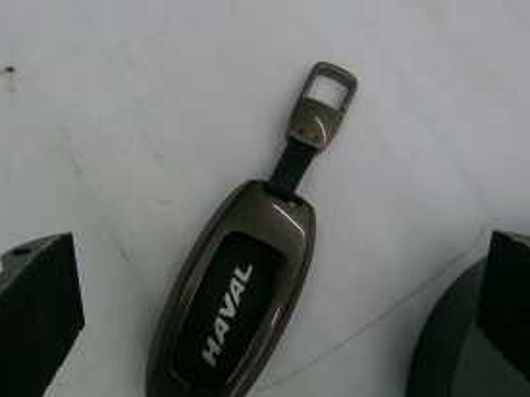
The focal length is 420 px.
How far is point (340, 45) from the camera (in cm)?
18.8
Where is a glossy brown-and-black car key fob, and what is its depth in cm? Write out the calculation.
Pixel: (238, 288)
Endpoints: (208, 221), (308, 267)
Span in pixels = sqrt((308 - 208)**2 + (267 - 221)**2) = 110 px
True span ~ 3.9 cm
Distance from the camera = focal length * true span / span in pixels = 420 * 3.9 / 110 = 14.9 cm
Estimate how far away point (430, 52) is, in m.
0.19
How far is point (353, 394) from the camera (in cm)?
15.3
